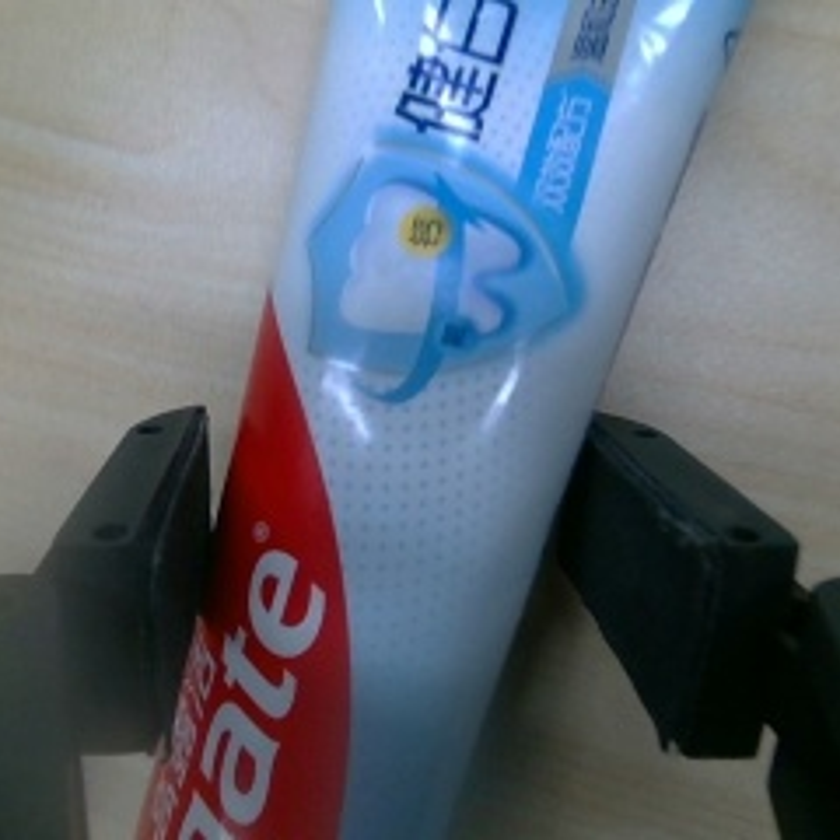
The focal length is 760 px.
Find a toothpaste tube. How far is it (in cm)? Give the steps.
Pixel: (509, 110)
Edges: (254, 374), (574, 450)
Apparent size = √((574 - 254)² + (450 - 374)²) = 329 px
Physical size ≈ 3.6 cm
Distance = focal length · physical size / apparent size = 760 · 3.6 / 329 = 8.3 cm
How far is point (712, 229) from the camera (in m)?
0.10
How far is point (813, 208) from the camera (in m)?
0.10
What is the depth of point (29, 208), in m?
0.12
